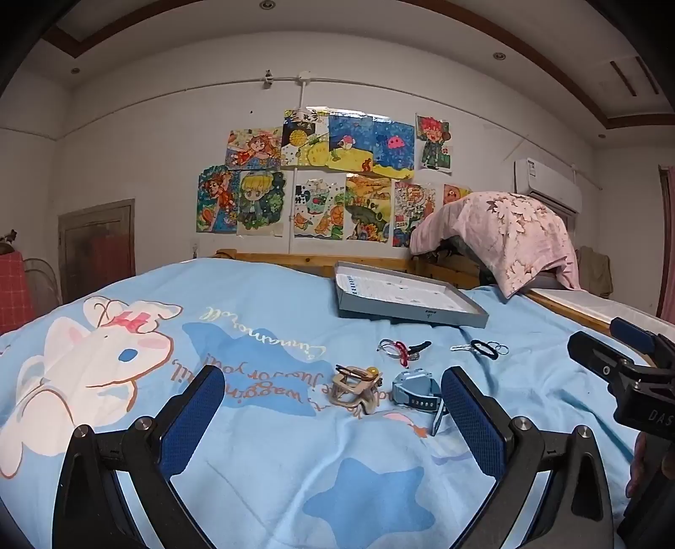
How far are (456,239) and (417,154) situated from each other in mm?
695

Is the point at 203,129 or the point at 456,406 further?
the point at 203,129

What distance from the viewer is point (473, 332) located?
1.548ft

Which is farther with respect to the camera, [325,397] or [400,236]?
[400,236]

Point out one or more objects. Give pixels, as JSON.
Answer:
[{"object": "blue watch", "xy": [416, 391]}]

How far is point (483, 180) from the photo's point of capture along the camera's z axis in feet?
4.51

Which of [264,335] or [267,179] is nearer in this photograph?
[264,335]

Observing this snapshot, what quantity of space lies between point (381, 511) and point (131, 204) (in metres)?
1.80

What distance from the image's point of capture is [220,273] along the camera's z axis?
1.615 ft

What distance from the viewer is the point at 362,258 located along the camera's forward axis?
1399 mm

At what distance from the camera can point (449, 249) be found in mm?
1118

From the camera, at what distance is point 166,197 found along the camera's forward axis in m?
1.20

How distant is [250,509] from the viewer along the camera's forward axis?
126mm

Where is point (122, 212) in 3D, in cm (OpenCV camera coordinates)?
(-133.5, -52.0, 117.3)

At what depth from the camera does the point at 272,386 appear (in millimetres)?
264

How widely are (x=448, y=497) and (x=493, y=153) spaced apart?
1.92 m

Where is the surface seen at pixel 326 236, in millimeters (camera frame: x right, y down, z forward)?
(-40, -309, 1366)

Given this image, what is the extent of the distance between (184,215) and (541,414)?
1611 millimetres
